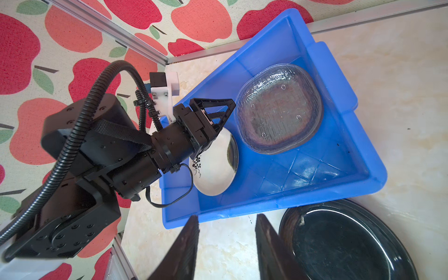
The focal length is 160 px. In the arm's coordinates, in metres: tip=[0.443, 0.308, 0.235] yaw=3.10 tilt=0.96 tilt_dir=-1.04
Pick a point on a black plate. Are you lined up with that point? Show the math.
Black plate: at (343, 245)
Spot straight below the gripper: (287, 203)
Offset right in the image ≈ 0.040 m
Offset up in the image ≈ -0.056 m
Image right, in the arm's axes = (cos(yaw), sin(yaw)) = (cos(3.10), sin(3.10)) = (-0.999, 0.042)
Image up, in the arm's axes = (-sin(yaw), cos(yaw)) = (-0.042, -0.999)
Move = offset right × image right + offset up × image up = 0.040 × (-0.999, 0.042) + (-0.056) × (-0.042, -0.999) = (-0.038, 0.058) m
Goal = tip + move = (0.443, 0.308) + (-0.038, 0.058) = (0.405, 0.366) m
Distance to move = √((-0.038)² + 0.058²) = 0.069 m
Lined up (within 0.02 m)? 0.069 ≥ 0.02, so no
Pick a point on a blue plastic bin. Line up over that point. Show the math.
Blue plastic bin: at (335, 167)
Spot straight below the gripper: (287, 203)
Offset right in the image ≈ 0.048 m
Offset up in the image ≈ 0.042 m
Image right, in the arm's axes = (cos(yaw), sin(yaw)) = (cos(3.10), sin(3.10)) = (-0.999, 0.042)
Image up, in the arm's axes = (-sin(yaw), cos(yaw)) = (-0.042, -0.999)
Move = offset right × image right + offset up × image up = 0.048 × (-0.999, 0.042) + 0.042 × (-0.042, -0.999) = (-0.050, -0.040) m
Goal = tip + move = (0.443, 0.308) + (-0.050, -0.040) = (0.393, 0.268) m
Distance to move = √((-0.050)² + (-0.040)²) = 0.064 m
Already lined up (within 0.02 m)? 0.064 ≥ 0.02, so no
